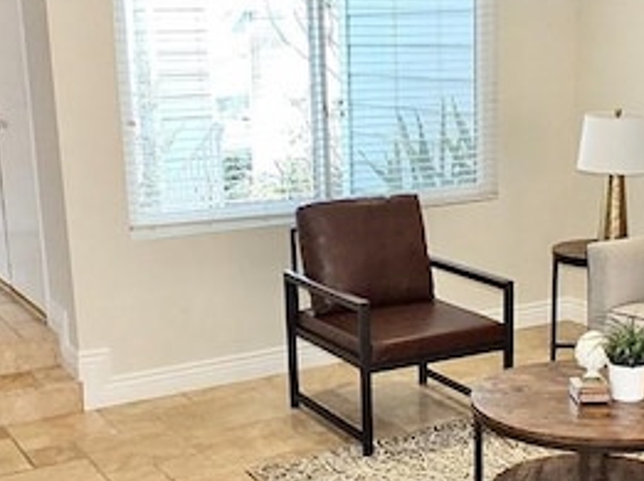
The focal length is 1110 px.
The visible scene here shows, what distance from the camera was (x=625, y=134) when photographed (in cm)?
482

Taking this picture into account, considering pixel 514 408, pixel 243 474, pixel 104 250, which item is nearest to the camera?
pixel 514 408

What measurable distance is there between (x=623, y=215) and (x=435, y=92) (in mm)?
1186

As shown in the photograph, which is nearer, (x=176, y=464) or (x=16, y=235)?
(x=176, y=464)

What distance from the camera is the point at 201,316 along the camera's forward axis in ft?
16.8

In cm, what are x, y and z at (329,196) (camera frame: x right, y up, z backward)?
(4, 21, -539)

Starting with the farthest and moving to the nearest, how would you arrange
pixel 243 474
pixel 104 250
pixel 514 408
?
pixel 104 250
pixel 243 474
pixel 514 408

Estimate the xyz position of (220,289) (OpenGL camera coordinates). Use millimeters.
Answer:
(-456, -230, -5139)

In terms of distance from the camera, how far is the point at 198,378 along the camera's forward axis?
16.9ft

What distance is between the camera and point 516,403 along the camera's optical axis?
3.31m

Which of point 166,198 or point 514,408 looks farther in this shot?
point 166,198

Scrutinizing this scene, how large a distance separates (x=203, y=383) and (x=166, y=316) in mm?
368

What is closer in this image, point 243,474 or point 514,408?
point 514,408

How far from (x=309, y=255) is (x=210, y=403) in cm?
82

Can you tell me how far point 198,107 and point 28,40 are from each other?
2.49 ft

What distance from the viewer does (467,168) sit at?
5.71 meters

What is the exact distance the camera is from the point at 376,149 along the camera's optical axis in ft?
18.0

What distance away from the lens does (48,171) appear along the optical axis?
195 inches

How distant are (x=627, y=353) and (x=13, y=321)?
127 inches

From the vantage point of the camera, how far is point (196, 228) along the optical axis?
5.05 meters

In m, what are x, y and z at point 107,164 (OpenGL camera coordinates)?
(-0.89, 0.32, -4.83)

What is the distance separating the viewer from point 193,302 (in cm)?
509

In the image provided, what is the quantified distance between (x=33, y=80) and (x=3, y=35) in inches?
19.9
